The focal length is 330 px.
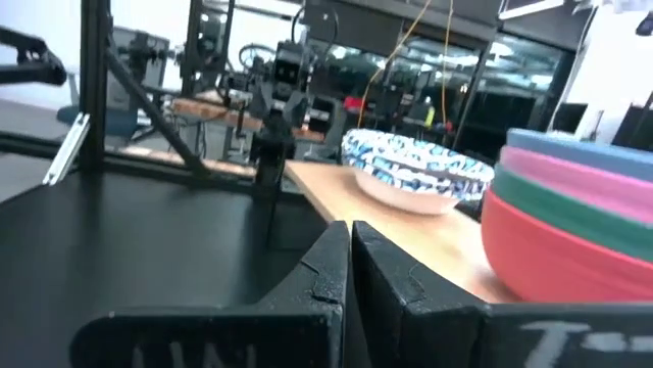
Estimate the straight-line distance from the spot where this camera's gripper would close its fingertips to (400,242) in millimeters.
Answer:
204

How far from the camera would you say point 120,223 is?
50.0 cm

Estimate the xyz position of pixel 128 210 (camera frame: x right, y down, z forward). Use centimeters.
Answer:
(-32.4, 4.3, 54.2)

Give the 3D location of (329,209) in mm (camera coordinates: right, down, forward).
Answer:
(4, 26, 339)

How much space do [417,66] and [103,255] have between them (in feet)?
16.296

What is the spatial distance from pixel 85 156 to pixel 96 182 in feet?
0.275

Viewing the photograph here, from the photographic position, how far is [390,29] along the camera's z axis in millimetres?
4568

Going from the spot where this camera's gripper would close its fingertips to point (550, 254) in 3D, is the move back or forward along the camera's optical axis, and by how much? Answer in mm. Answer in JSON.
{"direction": "forward", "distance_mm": 90}

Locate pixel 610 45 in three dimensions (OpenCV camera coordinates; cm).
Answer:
(365.7, -176.7, 420.8)

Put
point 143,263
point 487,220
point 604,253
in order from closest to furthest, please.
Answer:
point 604,253
point 487,220
point 143,263

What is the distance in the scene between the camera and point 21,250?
395 mm

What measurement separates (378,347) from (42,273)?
44.3cm

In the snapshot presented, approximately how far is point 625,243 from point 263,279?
38.0cm

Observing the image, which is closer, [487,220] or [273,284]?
[487,220]

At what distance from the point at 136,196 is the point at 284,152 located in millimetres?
287

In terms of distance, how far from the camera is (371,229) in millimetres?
99

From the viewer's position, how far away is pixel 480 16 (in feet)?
15.263

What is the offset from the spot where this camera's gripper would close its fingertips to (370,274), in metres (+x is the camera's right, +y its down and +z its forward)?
(0.001, 0.004, -0.027)

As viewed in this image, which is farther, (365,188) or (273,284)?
(273,284)

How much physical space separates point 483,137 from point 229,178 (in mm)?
5199

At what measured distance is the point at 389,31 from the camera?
4.576m

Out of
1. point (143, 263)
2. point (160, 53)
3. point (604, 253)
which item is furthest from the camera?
point (160, 53)

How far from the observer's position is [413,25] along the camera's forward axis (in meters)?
4.571

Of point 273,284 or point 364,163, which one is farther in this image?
point 273,284

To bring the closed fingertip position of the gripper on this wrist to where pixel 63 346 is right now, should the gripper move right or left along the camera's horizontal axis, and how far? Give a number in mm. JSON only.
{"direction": "left", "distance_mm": 244}

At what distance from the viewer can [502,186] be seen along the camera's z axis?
0.234 m

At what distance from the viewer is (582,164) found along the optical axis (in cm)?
19.0
